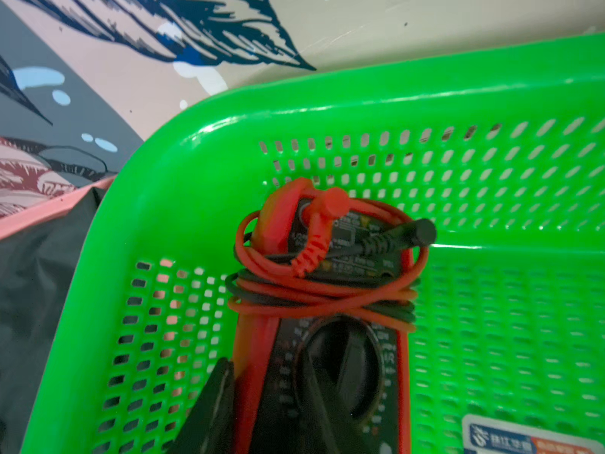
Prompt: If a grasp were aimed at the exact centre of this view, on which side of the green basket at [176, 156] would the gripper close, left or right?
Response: Right.

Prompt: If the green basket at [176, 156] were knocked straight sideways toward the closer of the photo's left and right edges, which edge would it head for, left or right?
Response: Left.

